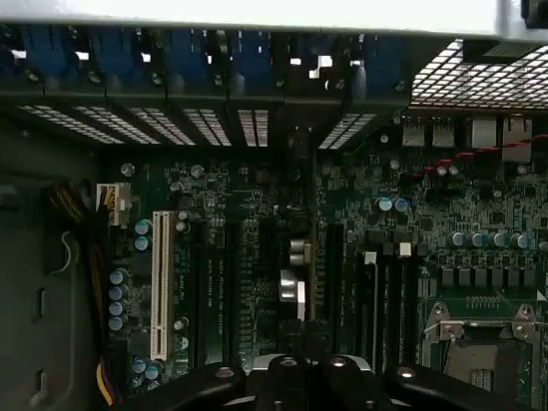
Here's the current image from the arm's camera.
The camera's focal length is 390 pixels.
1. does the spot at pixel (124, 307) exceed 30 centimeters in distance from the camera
No.
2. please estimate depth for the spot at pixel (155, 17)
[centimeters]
9.1 centimeters.
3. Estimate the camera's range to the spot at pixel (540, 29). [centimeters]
9.4 centimeters.
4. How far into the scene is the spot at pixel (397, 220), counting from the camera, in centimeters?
24.1 centimeters.
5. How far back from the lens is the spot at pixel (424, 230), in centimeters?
24.1 centimeters.
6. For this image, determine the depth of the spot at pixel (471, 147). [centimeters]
21.8 centimeters.
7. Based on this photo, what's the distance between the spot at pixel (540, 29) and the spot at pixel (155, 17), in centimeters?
9.2 centimeters.
